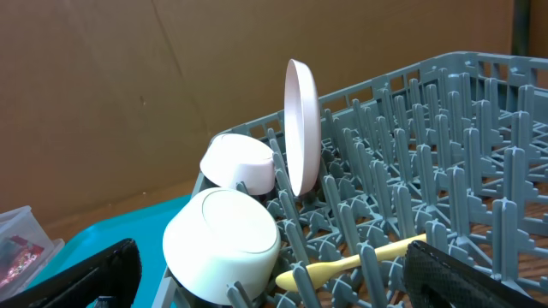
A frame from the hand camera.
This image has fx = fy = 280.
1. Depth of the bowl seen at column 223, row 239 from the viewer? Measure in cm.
24.1
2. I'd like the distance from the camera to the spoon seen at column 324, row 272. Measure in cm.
25.3
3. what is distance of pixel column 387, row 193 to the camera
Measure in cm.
31.9
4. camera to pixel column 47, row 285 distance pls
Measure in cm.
6.2
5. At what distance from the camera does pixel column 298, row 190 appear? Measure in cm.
35.5
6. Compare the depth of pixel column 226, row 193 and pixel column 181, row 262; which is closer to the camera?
pixel column 181, row 262
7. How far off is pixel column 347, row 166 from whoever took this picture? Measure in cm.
44.4
